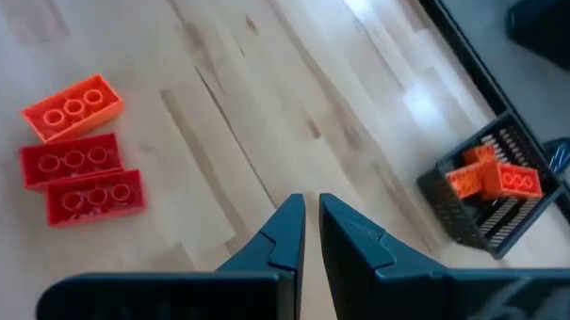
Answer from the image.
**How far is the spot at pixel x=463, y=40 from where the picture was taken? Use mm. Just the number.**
438

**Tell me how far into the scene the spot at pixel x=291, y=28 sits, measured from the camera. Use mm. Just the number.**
369

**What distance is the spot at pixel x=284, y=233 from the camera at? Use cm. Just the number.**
7.5

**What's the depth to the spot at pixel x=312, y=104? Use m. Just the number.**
0.345

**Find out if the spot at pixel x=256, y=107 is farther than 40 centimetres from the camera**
no

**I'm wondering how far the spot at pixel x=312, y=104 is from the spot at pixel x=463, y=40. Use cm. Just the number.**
27.0

